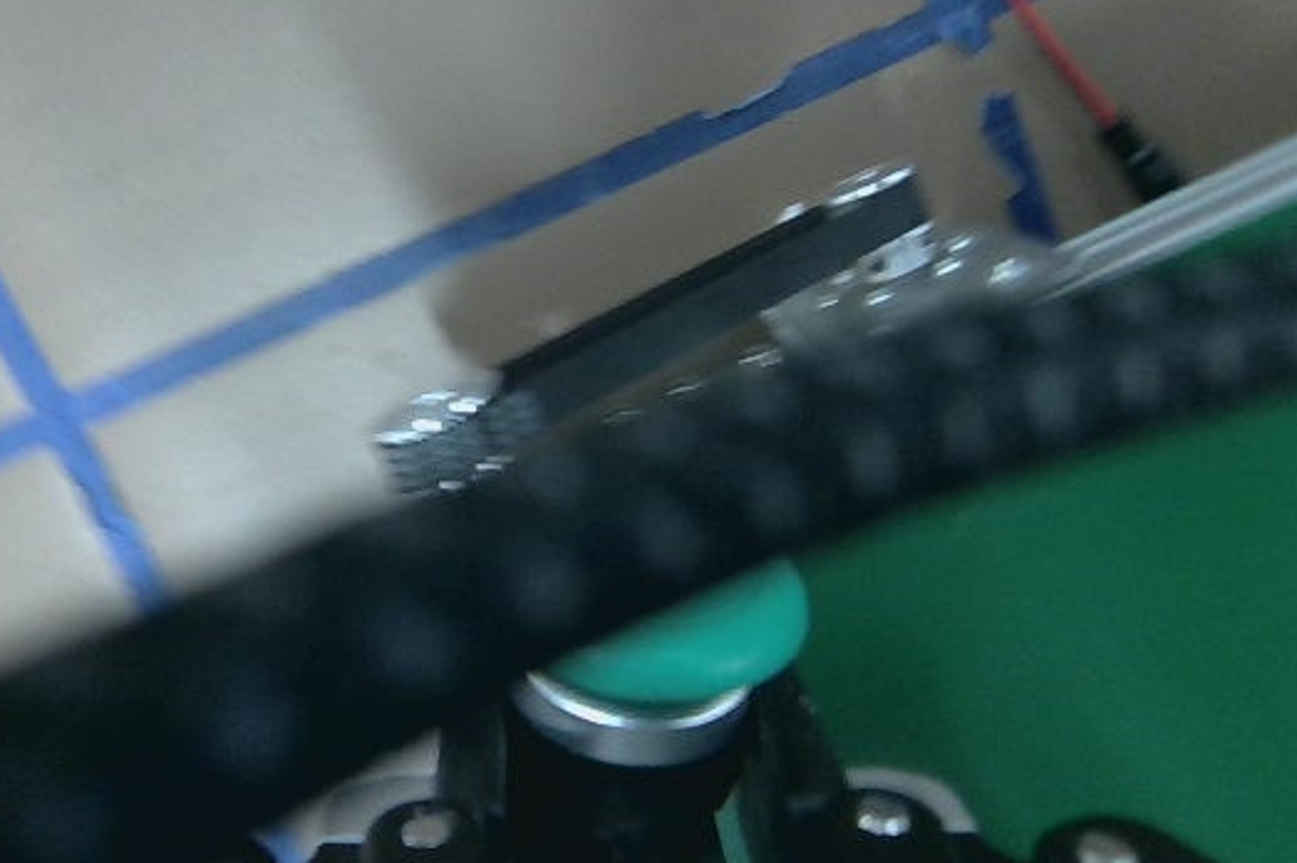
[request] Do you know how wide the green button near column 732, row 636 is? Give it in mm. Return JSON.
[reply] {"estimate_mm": 11}
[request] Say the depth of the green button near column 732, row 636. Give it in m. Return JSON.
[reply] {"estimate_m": 0.127}
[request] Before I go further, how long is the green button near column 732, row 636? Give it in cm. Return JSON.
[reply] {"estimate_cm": 2.6}
